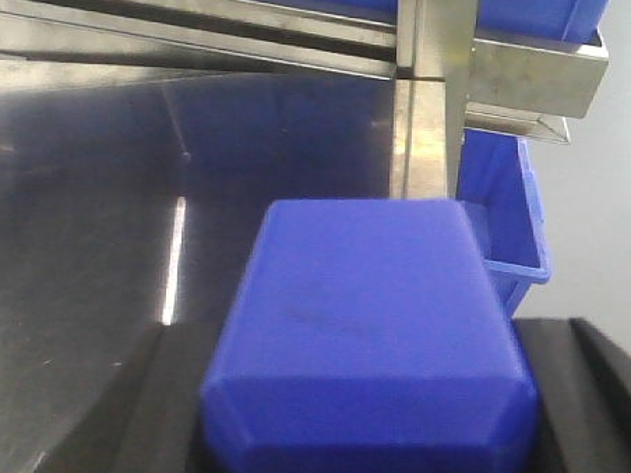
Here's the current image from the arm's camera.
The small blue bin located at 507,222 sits 122.1 cm from the camera.
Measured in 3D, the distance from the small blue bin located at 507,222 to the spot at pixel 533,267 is 17.2 cm.
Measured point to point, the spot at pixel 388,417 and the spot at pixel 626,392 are 3.2 cm apart.
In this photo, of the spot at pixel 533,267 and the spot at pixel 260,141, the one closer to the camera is the spot at pixel 260,141.
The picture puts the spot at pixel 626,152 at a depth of 197.7 cm.
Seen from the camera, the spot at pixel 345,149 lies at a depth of 55.6 cm.
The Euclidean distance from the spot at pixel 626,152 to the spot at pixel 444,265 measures 209.1 cm.
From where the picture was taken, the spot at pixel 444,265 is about 10.5 cm away.
